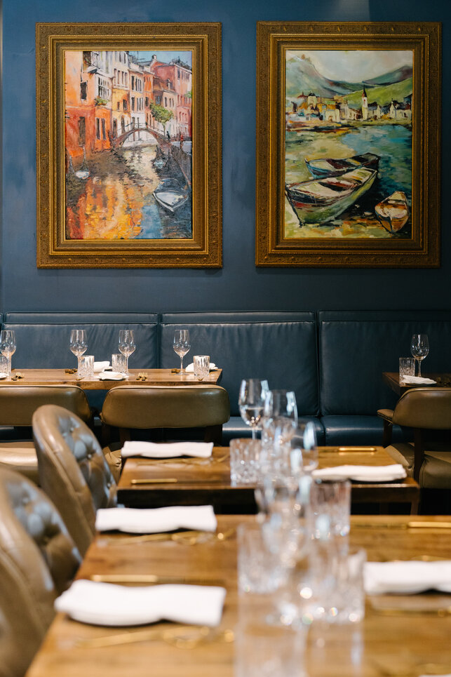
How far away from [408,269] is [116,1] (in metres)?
2.60

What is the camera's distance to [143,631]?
124cm

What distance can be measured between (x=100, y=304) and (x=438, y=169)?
241 cm

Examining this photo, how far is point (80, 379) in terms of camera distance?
13.4 ft

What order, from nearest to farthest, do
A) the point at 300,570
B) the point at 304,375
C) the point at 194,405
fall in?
the point at 300,570, the point at 194,405, the point at 304,375

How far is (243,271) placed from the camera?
17.9ft

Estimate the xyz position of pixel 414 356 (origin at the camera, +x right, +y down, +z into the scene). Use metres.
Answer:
(1.04, 0.10, 4.51)

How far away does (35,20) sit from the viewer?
540 cm

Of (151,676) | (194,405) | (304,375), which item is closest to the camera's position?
(151,676)

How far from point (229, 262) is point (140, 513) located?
3.75m

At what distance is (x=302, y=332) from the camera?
5206 mm

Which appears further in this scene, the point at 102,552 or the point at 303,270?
the point at 303,270

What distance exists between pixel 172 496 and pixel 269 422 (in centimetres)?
33

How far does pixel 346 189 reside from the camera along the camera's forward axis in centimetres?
541

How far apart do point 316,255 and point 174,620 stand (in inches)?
171

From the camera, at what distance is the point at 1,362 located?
14.1 ft

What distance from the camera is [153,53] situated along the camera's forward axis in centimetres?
539

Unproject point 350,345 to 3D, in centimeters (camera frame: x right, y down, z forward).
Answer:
(79, 4, 520)

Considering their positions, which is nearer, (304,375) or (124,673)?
(124,673)

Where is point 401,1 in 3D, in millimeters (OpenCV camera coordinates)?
(1154, -2206, 5407)

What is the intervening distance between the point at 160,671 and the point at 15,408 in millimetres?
2494

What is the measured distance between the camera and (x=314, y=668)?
43.7 inches

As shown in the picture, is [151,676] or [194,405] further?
[194,405]
